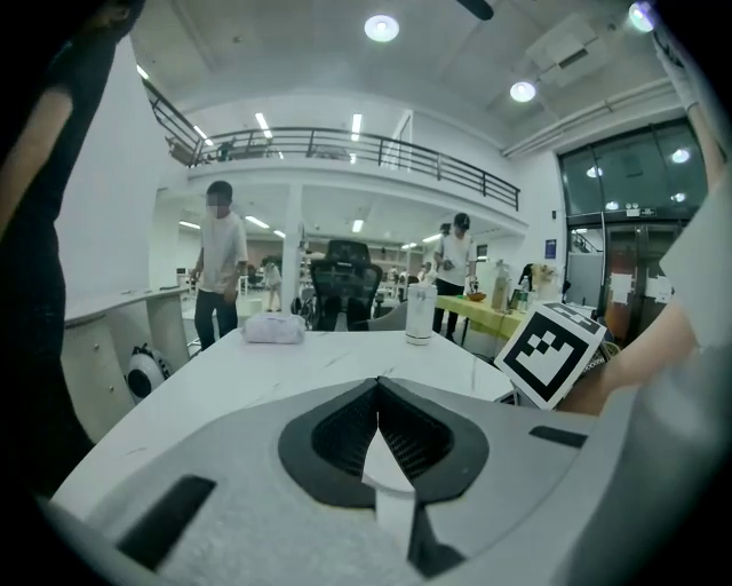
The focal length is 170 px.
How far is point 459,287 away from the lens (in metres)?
2.204

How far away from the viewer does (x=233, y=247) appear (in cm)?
105.5

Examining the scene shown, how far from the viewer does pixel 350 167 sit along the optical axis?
8.448 feet

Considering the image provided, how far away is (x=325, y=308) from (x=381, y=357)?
3.025 feet

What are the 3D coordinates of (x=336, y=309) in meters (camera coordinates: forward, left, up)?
(1.270, 0.253, -0.122)

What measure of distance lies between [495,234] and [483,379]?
5711mm

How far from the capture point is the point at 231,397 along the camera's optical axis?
0.209 metres

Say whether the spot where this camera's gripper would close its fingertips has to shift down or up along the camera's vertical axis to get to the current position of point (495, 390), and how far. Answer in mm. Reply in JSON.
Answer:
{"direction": "down", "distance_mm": 141}

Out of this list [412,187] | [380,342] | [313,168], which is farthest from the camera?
[412,187]

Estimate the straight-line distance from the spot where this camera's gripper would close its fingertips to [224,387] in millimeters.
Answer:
309

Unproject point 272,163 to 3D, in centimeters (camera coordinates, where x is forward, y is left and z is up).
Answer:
(231.5, 167.8, 223.3)

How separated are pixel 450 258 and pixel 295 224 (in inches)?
94.21

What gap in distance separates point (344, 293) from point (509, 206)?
5.120m

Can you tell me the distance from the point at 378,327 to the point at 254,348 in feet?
2.883

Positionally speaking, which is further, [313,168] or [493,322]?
[313,168]

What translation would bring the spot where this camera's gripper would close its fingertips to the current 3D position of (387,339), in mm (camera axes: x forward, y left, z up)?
(433, -44, -95)

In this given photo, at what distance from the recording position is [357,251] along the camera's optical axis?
119.2 centimetres

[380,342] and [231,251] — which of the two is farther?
[231,251]

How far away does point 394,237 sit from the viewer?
10.793ft

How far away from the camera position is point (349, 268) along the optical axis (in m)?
1.181

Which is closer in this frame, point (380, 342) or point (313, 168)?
point (380, 342)

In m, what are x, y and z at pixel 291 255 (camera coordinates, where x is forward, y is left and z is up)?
(2.614, 1.286, 0.605)

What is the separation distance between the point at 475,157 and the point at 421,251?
326.2cm

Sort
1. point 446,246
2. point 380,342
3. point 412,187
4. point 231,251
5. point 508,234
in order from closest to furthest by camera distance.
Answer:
point 380,342
point 231,251
point 446,246
point 412,187
point 508,234

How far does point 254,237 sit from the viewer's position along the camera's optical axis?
5.851 m

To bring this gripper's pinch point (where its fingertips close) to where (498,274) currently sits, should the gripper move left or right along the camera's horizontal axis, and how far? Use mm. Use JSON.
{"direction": "right", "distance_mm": 1122}

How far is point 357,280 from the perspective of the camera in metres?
1.220
